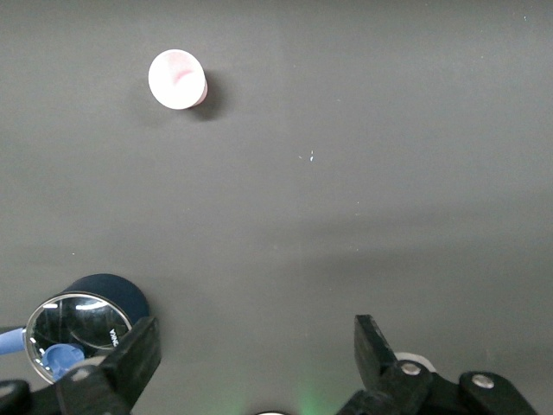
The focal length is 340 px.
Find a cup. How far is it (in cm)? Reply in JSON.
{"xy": [177, 82], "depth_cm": 52.0}
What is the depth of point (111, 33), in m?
0.512
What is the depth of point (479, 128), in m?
0.563
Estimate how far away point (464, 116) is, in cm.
55.8
